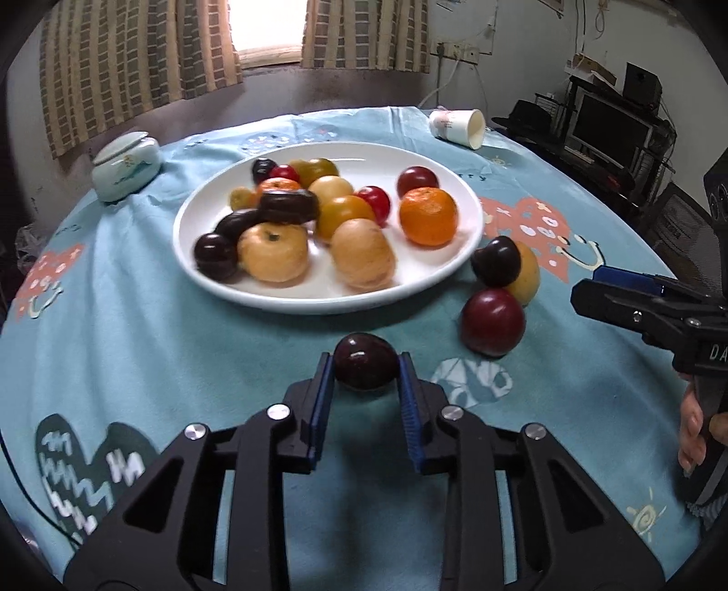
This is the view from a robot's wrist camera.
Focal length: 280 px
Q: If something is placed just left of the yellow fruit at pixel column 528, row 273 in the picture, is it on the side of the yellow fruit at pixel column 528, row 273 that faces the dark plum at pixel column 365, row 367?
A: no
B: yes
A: B
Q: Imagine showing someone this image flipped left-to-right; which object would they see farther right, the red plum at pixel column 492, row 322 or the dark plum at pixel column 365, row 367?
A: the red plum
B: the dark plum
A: B
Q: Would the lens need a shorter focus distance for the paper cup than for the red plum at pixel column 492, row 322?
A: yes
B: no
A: B
